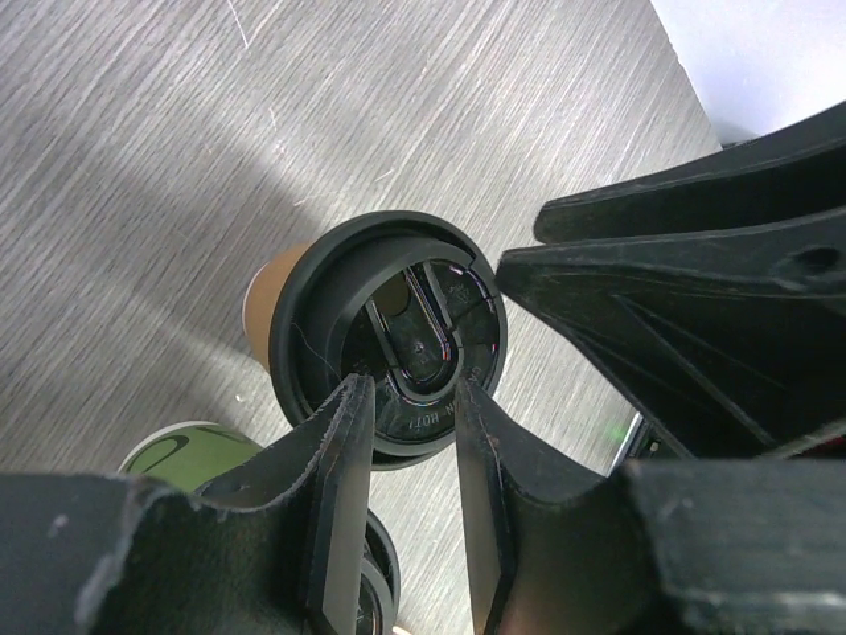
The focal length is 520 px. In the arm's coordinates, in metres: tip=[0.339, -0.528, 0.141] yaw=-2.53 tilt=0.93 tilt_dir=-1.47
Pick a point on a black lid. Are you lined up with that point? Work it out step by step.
Black lid: at (391, 300)
Going straight down, the gripper lands at: (388, 375)
Gap right in the image ≈ 0.003 m
Gap up in the image ≈ 0.024 m
Image right, in the arm's axes = (cos(yaw), sin(yaw)) = (cos(-2.53), sin(-2.53)) = (-0.819, -0.574)
Image up, in the arm's axes = (-sin(yaw), cos(yaw)) = (0.574, -0.819)
Move = gap right · image right + gap up · image up = 0.003 · (-0.819, -0.574) + 0.024 · (0.574, -0.819) = (0.011, -0.021) m
Target = tip + move = (0.339, -0.528) + (0.011, -0.021) = (0.350, -0.549) m
Length of the move = √(0.011² + (-0.021)²) = 0.024 m
Lined up (within 0.02 m)? 0.024 ≥ 0.02, so no
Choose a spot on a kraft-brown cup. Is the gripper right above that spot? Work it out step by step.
Kraft-brown cup: at (254, 316)
Going straight down, the gripper lands at: (388, 375)
Gap right in the image ≈ -0.019 m
Gap up in the image ≈ 0.013 m
Image right, in the arm's axes = (cos(yaw), sin(yaw)) = (cos(-2.53), sin(-2.53)) = (-0.819, -0.574)
Image up, in the arm's axes = (-sin(yaw), cos(yaw)) = (0.574, -0.819)
Move = gap right · image right + gap up · image up = -0.019 · (-0.819, -0.574) + 0.013 · (0.574, -0.819) = (0.023, 0.000) m
Target = tip + move = (0.339, -0.528) + (0.023, 0.000) = (0.362, -0.528) m
Length of the move = √(0.023² + 0.000²) = 0.023 m
Lined up (within 0.02 m)? 0.023 ≥ 0.02, so no
